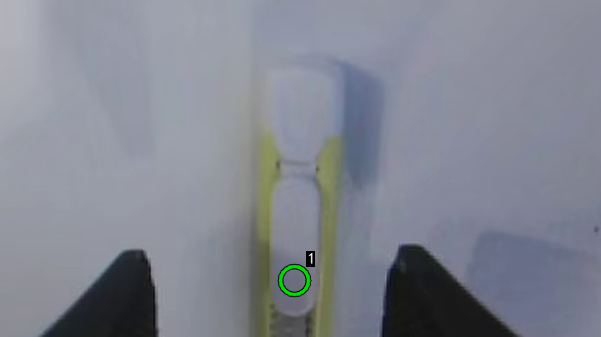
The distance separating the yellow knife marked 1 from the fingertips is 1.3 centimeters.
